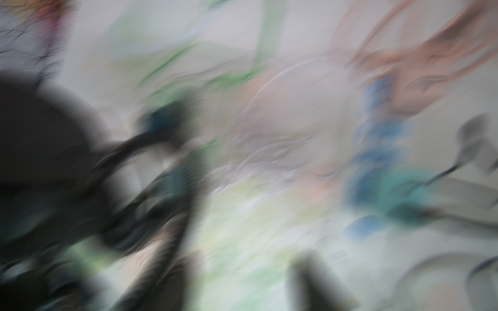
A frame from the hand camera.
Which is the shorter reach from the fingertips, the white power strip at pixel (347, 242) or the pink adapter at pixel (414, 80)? The white power strip.
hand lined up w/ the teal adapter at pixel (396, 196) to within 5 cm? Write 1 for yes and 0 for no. 0
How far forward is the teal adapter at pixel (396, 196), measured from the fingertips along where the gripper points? ~4.2 cm.
